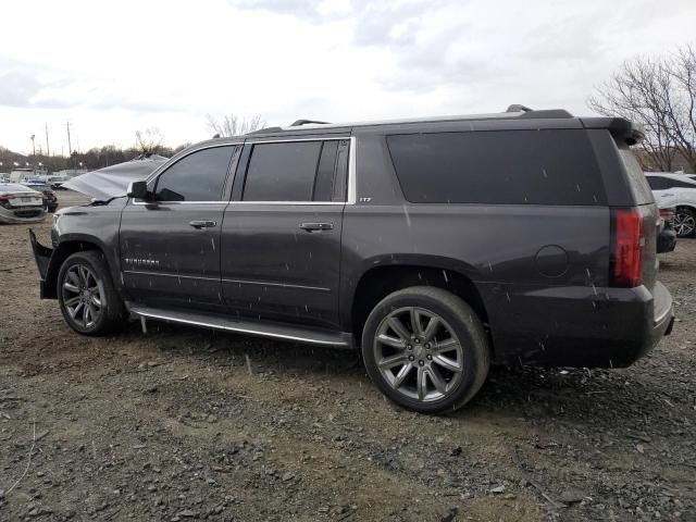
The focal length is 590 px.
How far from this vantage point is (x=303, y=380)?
13.8 ft

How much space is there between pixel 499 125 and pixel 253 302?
204 centimetres

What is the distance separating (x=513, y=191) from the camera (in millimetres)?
3307

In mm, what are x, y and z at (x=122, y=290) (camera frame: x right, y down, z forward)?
(-1885, 250, 4914)

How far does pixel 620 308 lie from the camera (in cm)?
303

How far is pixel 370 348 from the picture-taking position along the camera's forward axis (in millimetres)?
3691

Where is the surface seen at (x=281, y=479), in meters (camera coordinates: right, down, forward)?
(-0.33, 1.07, 2.88)

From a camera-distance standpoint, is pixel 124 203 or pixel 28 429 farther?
pixel 124 203

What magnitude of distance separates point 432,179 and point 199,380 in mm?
2147

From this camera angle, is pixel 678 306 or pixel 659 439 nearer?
pixel 659 439

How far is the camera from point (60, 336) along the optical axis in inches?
205

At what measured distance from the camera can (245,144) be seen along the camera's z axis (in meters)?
4.42

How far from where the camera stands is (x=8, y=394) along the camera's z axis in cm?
389

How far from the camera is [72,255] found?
17.2ft

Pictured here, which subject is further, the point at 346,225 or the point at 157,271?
the point at 157,271

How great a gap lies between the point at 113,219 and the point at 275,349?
1.74m

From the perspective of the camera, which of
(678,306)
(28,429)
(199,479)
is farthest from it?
(678,306)

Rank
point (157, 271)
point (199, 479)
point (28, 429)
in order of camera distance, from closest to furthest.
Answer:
point (199, 479)
point (28, 429)
point (157, 271)

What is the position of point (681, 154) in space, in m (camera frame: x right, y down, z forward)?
(14.17, -4.51, 25.02)

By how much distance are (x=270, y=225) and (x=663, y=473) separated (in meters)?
2.72

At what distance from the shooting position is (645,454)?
3135 mm

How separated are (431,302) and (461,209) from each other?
0.57 meters

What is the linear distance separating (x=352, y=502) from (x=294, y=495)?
0.28 metres
